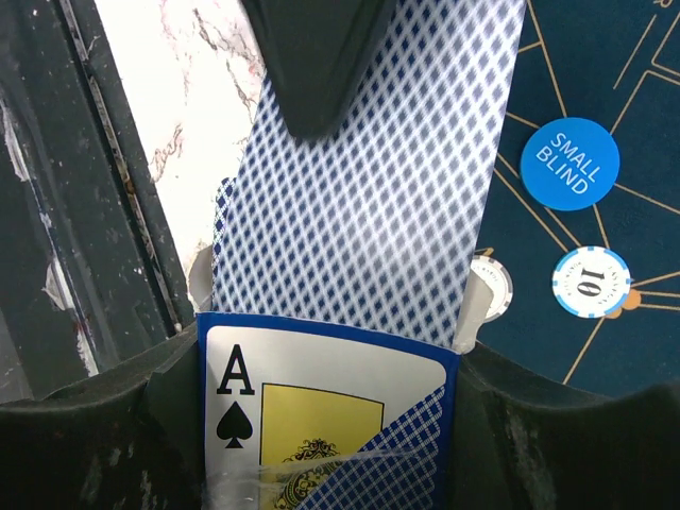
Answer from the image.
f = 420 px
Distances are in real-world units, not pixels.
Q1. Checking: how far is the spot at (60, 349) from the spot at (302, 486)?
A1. 281mm

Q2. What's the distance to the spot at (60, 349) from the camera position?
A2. 302mm

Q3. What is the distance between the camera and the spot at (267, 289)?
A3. 101mm

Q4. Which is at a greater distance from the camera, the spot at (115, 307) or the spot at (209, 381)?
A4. the spot at (115, 307)

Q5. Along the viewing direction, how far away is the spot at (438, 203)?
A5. 90mm

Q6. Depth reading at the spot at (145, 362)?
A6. 92mm

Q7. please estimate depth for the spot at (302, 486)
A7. 103mm

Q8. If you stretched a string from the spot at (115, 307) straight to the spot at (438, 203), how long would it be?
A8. 280mm

